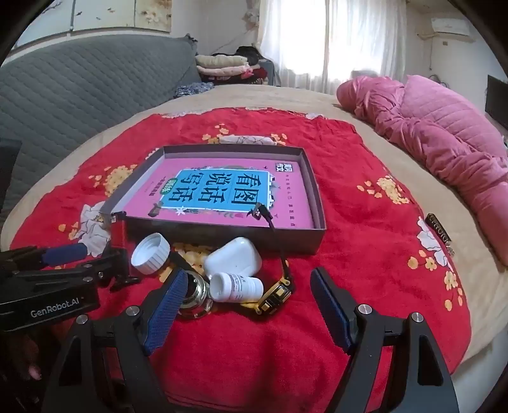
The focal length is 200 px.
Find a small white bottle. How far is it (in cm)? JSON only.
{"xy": [226, 287], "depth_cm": 15.4}
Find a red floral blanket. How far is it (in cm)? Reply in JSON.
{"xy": [224, 360], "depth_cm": 13.3}
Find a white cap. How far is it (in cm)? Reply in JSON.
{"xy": [150, 263], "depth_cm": 18.5}
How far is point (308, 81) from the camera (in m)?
2.17
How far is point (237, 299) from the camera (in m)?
0.16
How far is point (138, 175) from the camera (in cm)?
31.3
